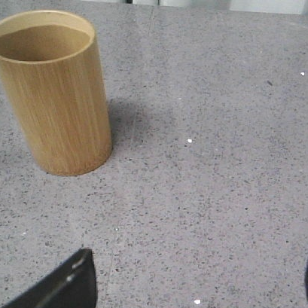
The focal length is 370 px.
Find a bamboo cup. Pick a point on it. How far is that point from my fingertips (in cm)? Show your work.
Where the fingertips would meet: at (209, 273), depth ~ 11.7 cm
Bamboo cup: at (50, 90), depth ~ 28.3 cm
Forward = object depth - fingertip depth = 28.3 - 11.7 = 16.6 cm
Right of the fingertips ~ -11.6 cm
Down from the fingertips ~ -9.4 cm
Distance = sqrt(forward**2 + right**2 + down**2) = sqrt(16.6**2 + (-11.6)**2 + (-9.4)**2) = 22.3 cm
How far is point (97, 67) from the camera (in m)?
0.306
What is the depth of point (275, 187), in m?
0.373
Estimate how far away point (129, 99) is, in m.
0.445
